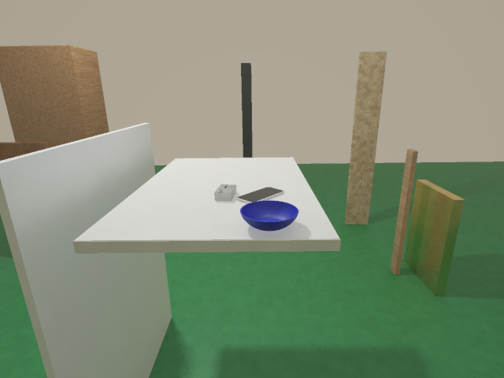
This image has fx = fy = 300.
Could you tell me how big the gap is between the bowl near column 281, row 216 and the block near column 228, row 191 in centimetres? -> 13cm
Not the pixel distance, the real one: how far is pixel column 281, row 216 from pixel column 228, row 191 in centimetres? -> 20cm
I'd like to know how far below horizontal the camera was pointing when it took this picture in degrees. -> 18°
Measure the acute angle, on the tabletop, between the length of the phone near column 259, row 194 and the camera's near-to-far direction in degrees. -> 44°
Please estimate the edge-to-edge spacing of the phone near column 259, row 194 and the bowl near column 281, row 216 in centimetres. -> 8cm
